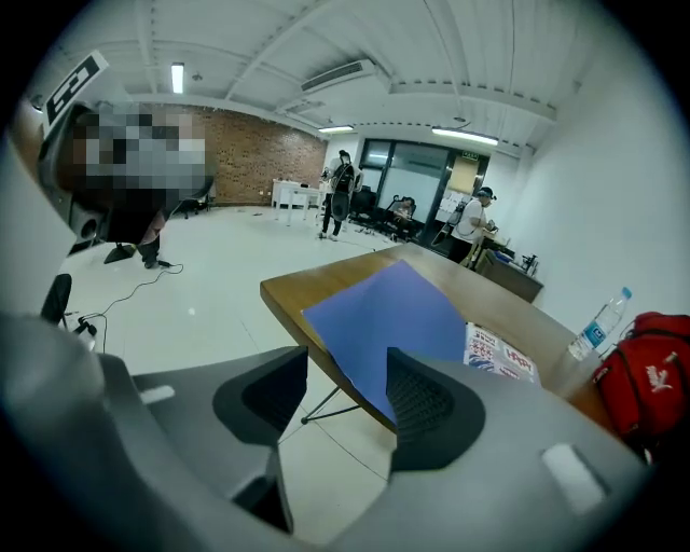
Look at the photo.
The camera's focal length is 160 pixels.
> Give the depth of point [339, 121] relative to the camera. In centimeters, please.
353 centimeters
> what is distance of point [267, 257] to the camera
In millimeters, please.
1794 millimeters
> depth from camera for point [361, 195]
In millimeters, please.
4198 millimeters
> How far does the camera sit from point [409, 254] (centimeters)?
48 centimeters
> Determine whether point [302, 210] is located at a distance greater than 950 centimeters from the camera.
no
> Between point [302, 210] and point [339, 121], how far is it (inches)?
108 inches
